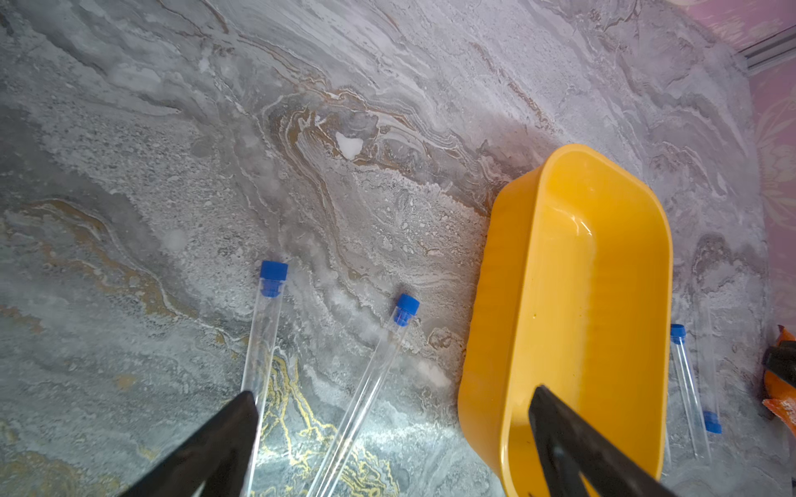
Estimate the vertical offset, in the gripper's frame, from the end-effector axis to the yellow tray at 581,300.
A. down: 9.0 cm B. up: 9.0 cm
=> A
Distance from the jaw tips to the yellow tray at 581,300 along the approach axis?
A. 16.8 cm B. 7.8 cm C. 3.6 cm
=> A
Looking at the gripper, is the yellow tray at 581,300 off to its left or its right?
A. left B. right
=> B
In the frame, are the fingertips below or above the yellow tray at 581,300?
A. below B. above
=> A
